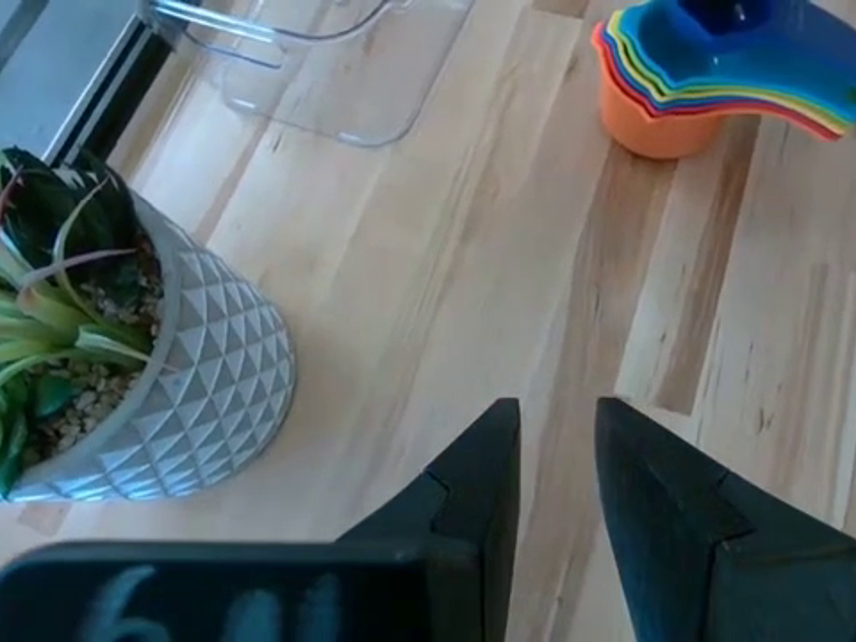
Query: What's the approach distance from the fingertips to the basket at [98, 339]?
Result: Approx. 63 millimetres.
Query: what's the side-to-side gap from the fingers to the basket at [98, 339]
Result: Left by 133 millimetres.
